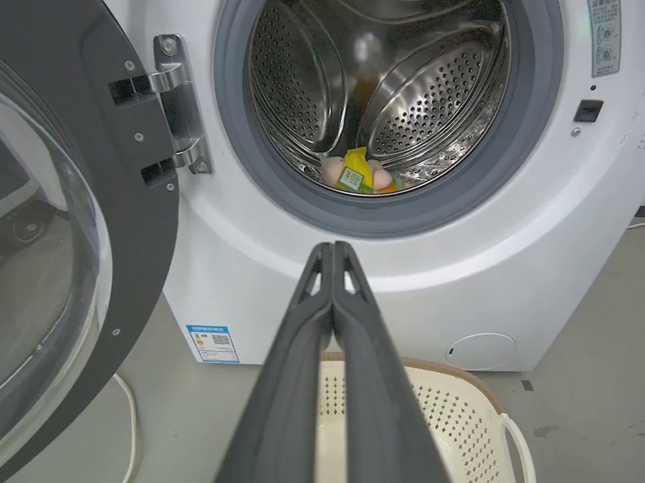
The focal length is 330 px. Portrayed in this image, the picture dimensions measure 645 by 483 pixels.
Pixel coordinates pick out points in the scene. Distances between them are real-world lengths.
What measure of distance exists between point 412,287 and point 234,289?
0.254m

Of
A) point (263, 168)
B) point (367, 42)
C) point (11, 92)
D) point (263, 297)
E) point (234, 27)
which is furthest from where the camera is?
point (367, 42)

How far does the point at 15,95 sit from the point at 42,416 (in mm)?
217

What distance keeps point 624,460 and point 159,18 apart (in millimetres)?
851

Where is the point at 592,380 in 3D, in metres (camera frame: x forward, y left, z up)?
(0.578, -0.505, -0.262)

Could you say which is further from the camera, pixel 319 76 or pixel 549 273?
pixel 319 76

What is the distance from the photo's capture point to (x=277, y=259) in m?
0.457

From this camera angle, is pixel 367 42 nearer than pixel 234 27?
No

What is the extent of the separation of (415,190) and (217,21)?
0.314m

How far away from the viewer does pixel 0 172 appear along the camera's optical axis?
0.753 feet

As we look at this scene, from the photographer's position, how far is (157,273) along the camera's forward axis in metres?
0.359

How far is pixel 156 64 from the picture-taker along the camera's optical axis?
1.031 feet

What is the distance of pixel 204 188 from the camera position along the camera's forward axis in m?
0.403

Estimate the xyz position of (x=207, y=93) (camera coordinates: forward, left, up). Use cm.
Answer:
(33.5, 11.8, 15.2)

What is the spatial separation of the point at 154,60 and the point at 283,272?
282mm

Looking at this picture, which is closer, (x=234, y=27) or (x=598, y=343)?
(x=234, y=27)

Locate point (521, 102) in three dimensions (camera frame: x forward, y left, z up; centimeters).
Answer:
(31.9, -20.5, 14.4)

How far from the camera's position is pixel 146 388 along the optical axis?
2.028 feet

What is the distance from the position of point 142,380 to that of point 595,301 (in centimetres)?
98.4

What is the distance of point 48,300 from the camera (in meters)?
0.293

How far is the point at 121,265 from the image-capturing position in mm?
317

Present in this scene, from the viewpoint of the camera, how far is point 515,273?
41.9 cm

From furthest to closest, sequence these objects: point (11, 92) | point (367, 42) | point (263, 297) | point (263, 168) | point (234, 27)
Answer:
point (367, 42) → point (263, 297) → point (263, 168) → point (234, 27) → point (11, 92)
